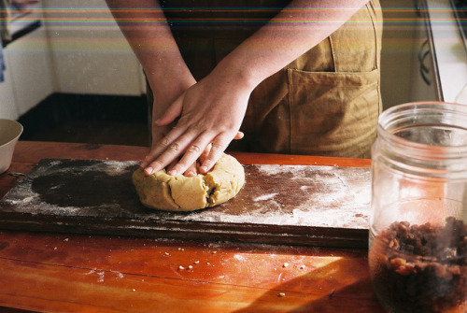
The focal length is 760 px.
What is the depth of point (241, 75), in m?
1.207
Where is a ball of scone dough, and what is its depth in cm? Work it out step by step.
Location: (191, 187)
Edges: (138, 194), (244, 179)
Size in pixels = √((244 - 138)² + (194 - 179)²) = 107 px
Actual size ≈ 16.2 cm
Distance from the camera = focal length · actual size / size in pixels = 760 · 16.2 / 107 = 115.1 cm
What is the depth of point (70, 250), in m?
1.108
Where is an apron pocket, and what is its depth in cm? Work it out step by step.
Location: (333, 112)
Edges: (290, 115), (379, 108)
Size in pixels = √((379 - 290)² + (115 - 108)²) = 89 px
Actual size ≈ 16.3 cm
Distance from the camera = focal length · actual size / size in pixels = 760 · 16.3 / 89 = 139.2 cm
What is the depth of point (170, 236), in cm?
112.9
